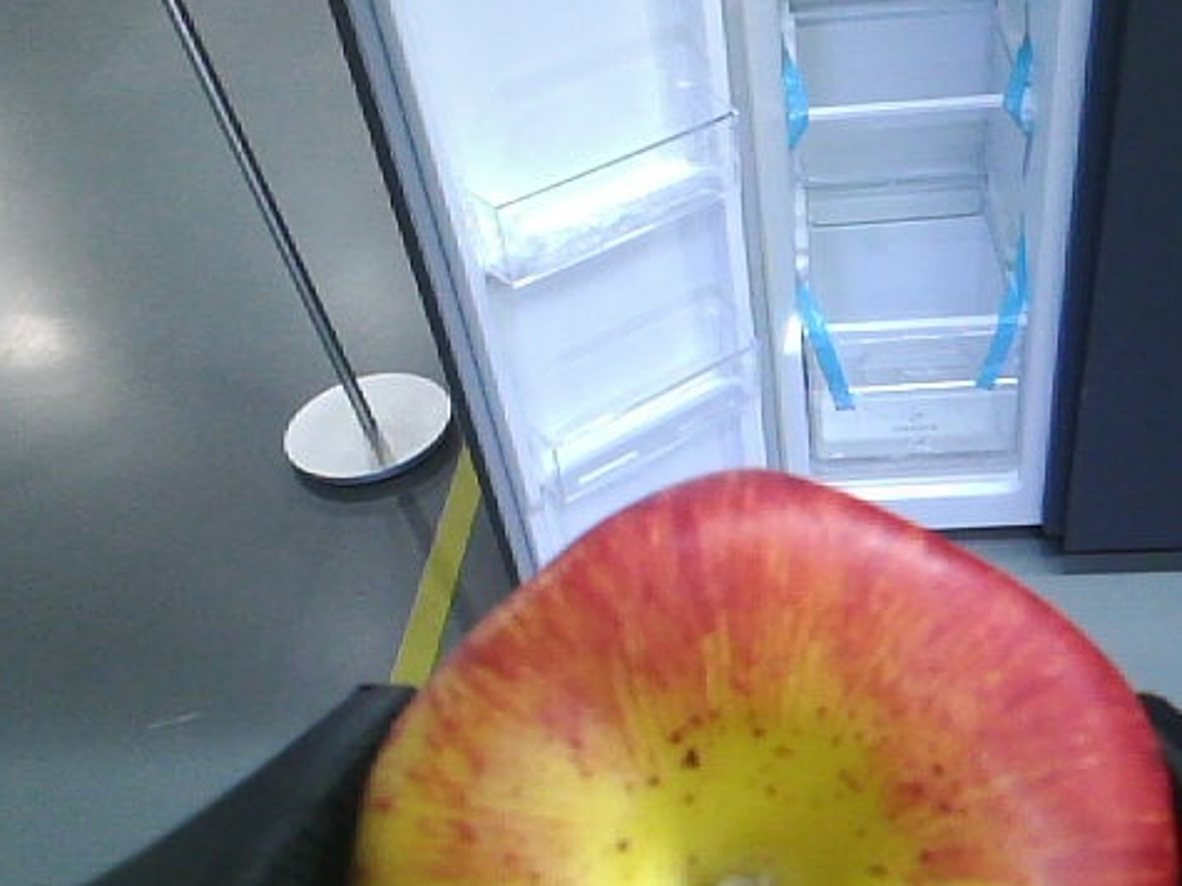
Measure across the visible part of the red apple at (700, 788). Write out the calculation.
Actual size ≈ 6.2 cm
Endpoints: (369, 788), (1170, 788)
Size in the image = 1170 - 369 = 801 px
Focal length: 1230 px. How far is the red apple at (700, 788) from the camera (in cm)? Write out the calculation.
Depth = focal length × actual size / size in the image = 1230 × 6.2 / 801 = 9.5 cm
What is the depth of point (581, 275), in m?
1.231
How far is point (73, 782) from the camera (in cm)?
159.3
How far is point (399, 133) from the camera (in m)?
1.062
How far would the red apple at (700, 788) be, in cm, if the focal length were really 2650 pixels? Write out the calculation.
Depth = focal length × actual size / size in the image = 2650 × 6.2 / 801 = 20.5 cm
